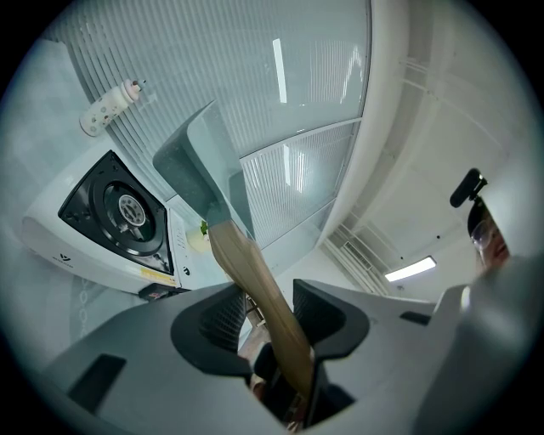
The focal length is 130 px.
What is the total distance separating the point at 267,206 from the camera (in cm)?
98.4

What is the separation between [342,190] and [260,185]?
53.34 inches

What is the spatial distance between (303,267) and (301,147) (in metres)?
3.089

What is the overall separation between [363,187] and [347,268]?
202.1 cm

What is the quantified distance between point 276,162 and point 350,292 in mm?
779

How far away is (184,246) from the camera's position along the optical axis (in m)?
0.315

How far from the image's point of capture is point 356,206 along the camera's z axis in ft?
8.686

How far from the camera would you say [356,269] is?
2700mm

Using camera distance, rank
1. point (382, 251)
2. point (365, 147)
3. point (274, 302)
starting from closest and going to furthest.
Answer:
point (274, 302) → point (365, 147) → point (382, 251)

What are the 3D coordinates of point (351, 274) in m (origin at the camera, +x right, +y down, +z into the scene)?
(2.065, 1.473, 2.837)

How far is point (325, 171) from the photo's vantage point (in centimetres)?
113.2

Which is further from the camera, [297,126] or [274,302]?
[297,126]

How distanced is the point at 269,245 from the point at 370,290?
9.841 feet

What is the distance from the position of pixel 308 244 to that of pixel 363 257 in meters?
1.479

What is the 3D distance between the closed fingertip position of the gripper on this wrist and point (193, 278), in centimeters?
27.0

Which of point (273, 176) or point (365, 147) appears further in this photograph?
point (365, 147)

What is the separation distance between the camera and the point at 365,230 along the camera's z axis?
2640 millimetres

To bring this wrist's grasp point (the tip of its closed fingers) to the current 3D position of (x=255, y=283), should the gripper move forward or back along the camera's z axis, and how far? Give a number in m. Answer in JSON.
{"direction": "back", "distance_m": 0.030}

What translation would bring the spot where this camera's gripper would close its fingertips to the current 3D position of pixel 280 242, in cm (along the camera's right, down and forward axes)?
(10.7, 27.1, 154.7)

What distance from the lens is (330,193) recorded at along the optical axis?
1536 mm

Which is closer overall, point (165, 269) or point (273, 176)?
point (165, 269)

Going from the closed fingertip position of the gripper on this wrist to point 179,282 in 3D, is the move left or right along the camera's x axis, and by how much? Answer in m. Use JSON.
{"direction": "left", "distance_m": 0.194}

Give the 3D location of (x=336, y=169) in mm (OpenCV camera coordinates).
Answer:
(682, -510, 1220)

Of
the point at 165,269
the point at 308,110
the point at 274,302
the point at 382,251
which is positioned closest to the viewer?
the point at 274,302

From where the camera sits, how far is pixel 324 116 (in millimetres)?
665

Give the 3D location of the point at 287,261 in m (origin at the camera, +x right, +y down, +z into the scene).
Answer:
(0.350, 0.925, 2.635)

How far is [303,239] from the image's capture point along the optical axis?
2.164m
